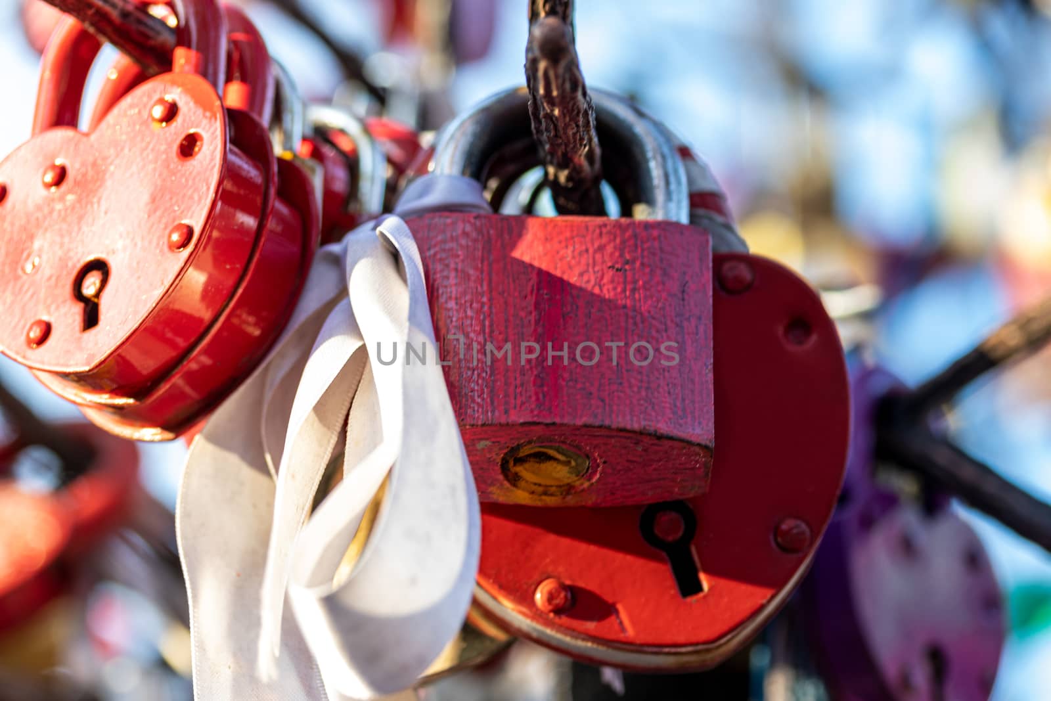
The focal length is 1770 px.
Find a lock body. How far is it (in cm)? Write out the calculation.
Location: (709, 532)
Edges: (563, 652), (835, 330)
Apparent size = sqrt((835 - 563)^2 + (652 - 330)^2) = 422 px
Physical size ≈ 7.0 cm
Distance = focal length * physical size / apparent size = 1770 * 7.0 / 422 = 29.4 cm
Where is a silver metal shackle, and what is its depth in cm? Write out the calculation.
Location: (617, 133)
Edges: (443, 129), (684, 171)
Apparent size = sqrt((684 - 443)^2 + (171 - 129)^2) = 245 px
Physical size ≈ 4.1 cm
Distance = focal length * physical size / apparent size = 1770 * 4.1 / 245 = 29.6 cm
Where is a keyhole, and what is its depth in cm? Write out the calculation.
Location: (675, 542)
Edges: (659, 504), (696, 594)
Apparent size = sqrt((696 - 659)^2 + (594 - 504)^2) = 97 px
Physical size ≈ 1.6 cm
Distance = focal length * physical size / apparent size = 1770 * 1.6 / 97 = 29.2 cm
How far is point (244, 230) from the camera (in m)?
0.272
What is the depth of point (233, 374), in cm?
28.3
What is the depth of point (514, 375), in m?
0.263
